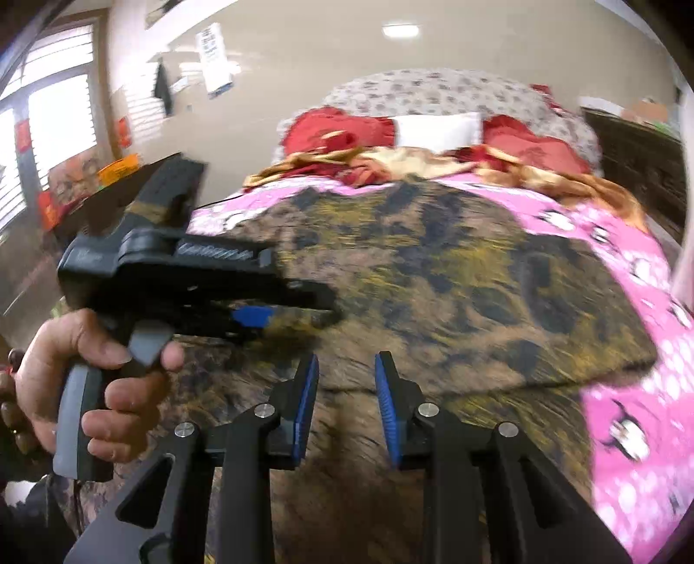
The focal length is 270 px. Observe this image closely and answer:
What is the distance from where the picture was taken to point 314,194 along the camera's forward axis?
336mm

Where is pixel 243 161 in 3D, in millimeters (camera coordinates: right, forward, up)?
(-610, 1346, 760)

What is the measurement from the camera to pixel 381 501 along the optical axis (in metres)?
0.11

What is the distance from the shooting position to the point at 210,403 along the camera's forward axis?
171mm

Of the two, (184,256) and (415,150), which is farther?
(415,150)

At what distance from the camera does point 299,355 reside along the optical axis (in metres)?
0.19

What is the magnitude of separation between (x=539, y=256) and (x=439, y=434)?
0.21 m

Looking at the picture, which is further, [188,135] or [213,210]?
[188,135]

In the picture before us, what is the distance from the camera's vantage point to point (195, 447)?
2.21 inches

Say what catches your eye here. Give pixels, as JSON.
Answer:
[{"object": "blanket", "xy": [629, 391]}]

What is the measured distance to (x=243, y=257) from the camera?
119mm

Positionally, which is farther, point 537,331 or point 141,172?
point 141,172

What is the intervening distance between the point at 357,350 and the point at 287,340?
5.8 cm

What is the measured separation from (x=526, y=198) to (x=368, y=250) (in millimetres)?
235

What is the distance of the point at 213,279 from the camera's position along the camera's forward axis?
114 millimetres

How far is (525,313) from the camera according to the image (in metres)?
0.17

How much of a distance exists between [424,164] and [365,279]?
0.29m

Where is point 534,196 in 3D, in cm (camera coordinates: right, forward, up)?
(25.6, 28.3, 13.0)
